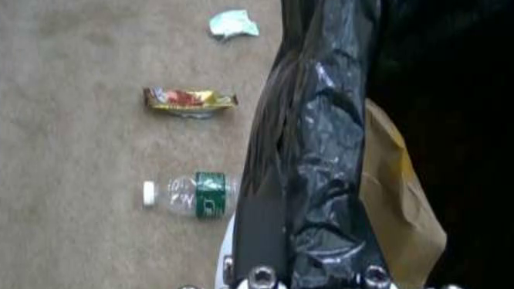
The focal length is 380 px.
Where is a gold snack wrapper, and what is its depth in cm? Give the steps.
Position in the image: (179, 103)
Edges: (144, 100), (235, 105)
Size in the image = √((235 - 144)² + (105 - 100)²) = 91 px
True size ≈ 19.1 cm
Distance = focal length × true size / size in the image = 380 × 19.1 / 91 = 79.8 cm
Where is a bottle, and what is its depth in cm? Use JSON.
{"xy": [207, 193], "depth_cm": 66.2}
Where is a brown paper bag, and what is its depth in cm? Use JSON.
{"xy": [410, 236], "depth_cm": 19.4}
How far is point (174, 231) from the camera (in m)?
0.671
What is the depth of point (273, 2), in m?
1.150
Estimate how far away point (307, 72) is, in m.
0.113
